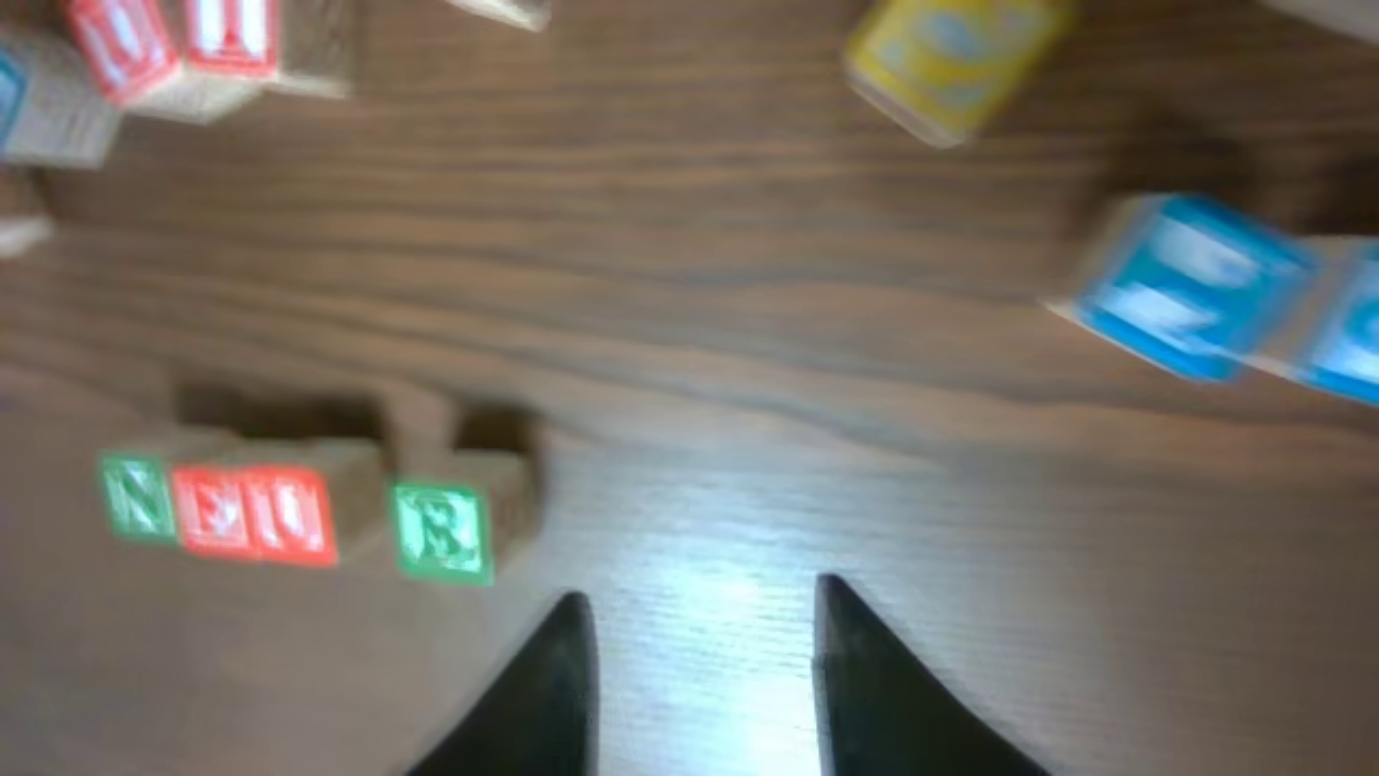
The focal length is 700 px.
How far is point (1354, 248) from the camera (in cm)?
13.8
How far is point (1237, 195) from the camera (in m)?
0.16
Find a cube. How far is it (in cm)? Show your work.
Position in the image: (1194, 279)
Edge pixels: (1147, 357), (1225, 209)
Apparent size = √((1225 - 1147)² + (357 - 209)²) = 167 px
True size ≈ 3.2 cm
Distance = focal length · true size / apparent size = 700 · 3.2 / 167 = 13.4 cm
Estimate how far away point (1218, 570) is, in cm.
18.0
